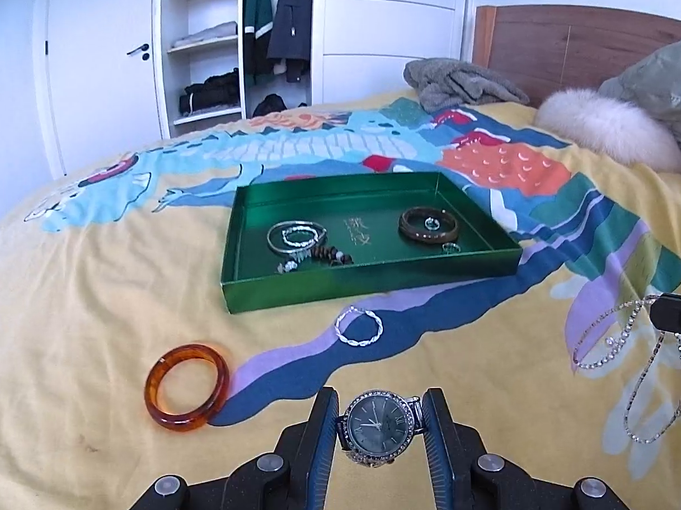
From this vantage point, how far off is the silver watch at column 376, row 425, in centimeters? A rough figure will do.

About 11 centimeters.

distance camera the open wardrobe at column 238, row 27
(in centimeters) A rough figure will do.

About 108 centimeters.

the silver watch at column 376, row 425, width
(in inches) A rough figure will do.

About 1 inch.

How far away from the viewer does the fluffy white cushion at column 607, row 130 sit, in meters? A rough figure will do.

About 0.44 meters.

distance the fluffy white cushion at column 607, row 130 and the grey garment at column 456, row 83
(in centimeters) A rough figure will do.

About 49 centimeters.

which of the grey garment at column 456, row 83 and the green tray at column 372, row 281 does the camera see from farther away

The grey garment.

